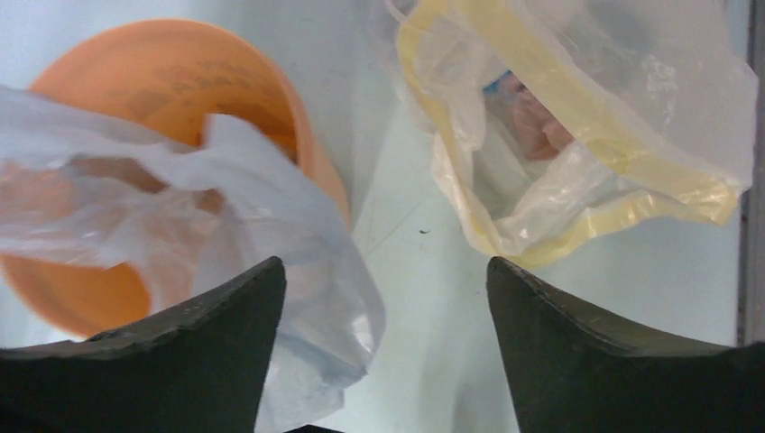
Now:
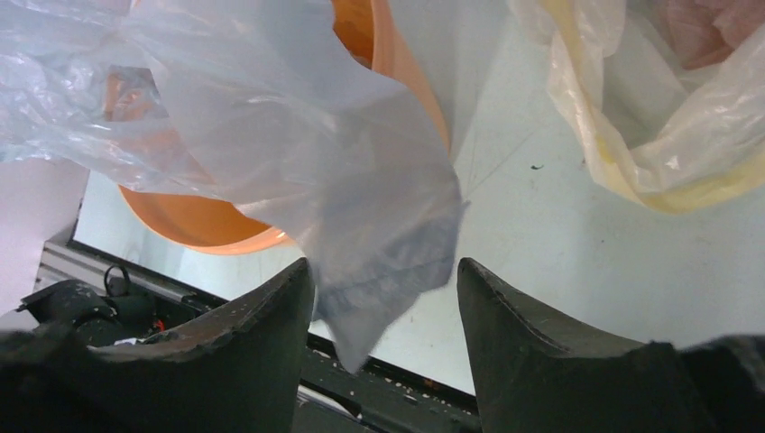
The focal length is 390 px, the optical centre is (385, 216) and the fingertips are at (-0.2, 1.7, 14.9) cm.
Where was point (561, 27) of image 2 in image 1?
[440, 129]
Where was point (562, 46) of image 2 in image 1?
[441, 142]
